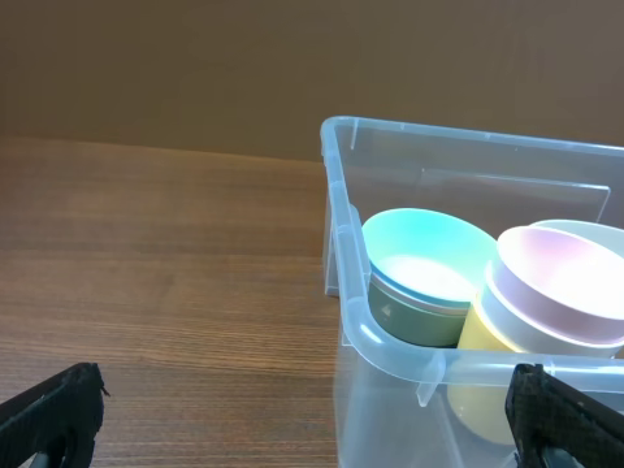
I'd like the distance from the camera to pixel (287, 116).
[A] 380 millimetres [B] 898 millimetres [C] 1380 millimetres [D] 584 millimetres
D
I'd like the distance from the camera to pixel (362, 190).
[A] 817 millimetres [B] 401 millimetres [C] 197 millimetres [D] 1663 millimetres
B
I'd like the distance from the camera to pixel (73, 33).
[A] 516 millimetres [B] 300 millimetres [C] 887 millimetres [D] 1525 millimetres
A
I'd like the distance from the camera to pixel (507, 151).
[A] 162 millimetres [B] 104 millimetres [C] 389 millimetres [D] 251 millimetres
C
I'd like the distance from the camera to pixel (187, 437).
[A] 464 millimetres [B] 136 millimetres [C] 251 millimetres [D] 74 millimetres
C
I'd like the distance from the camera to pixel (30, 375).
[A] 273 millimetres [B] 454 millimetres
A
